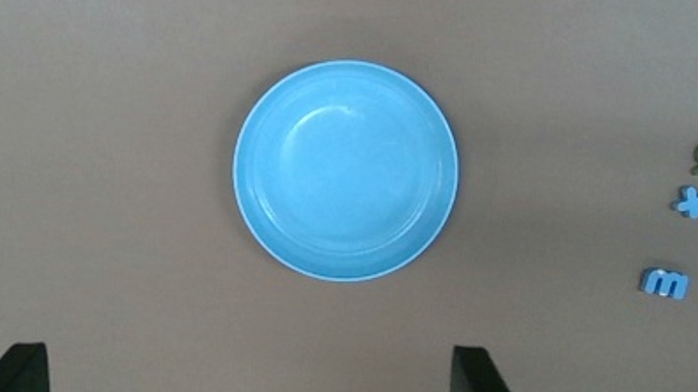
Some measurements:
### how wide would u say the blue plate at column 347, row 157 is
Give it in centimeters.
Around 19.9 centimeters

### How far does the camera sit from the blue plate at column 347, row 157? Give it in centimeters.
Around 62.6 centimeters

